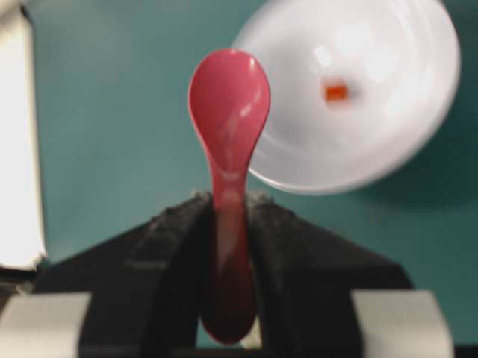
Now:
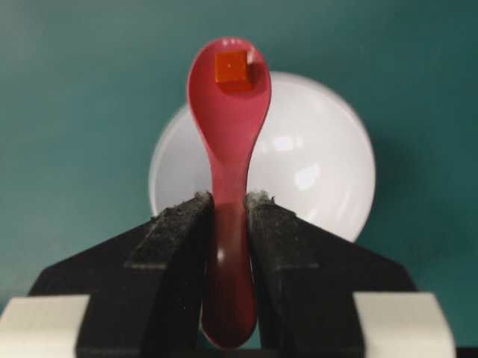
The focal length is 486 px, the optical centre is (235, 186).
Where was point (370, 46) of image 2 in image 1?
out of view
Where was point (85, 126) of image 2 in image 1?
[173, 90]
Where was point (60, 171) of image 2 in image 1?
[161, 138]
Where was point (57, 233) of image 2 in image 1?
[170, 193]
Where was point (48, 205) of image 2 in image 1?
[158, 171]
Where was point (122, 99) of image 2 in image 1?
[200, 54]
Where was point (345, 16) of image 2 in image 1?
out of view
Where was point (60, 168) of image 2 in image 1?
[160, 134]
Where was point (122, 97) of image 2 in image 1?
[200, 51]
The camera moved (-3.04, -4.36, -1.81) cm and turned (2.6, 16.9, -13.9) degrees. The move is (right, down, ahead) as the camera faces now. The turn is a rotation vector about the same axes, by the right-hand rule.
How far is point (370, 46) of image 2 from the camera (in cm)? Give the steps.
Match in image 1: out of view, so can't triangulate
Depth by eye ~ 43.3 cm
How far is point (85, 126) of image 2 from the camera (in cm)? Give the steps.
Match in image 1: (173, 90)
Lens distortion: small
Corrected for the turn = (173, 90) rotated by (-2.6, -16.9, 13.9) degrees = (45, 75)
Shift in y = 75 - 126 = -51 px
Pixels from centre = 75 - 186 = -111 px
Depth = (focal length * move down - pixels from centre * move ahead) / shift = (486 * (-4.36) - (-111) * (-1.81)) / (-51) = (-2118.96 - 200.91) / (-51) = -2319.87 / (-51) = 45.5 cm
